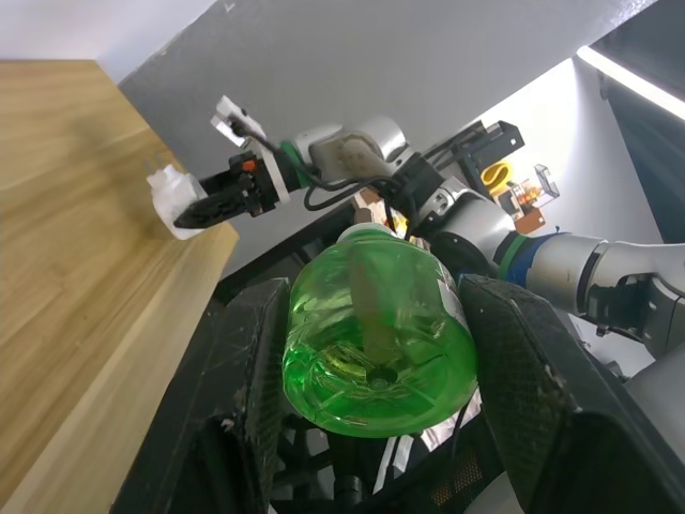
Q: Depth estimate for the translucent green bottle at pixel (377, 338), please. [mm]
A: Approx. 85 millimeters.
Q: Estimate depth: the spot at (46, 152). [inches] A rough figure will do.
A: Approx. 16 inches.
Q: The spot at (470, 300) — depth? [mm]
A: Approx. 93 millimeters.
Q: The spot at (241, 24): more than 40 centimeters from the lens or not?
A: Yes.
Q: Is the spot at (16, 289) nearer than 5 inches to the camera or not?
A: No.
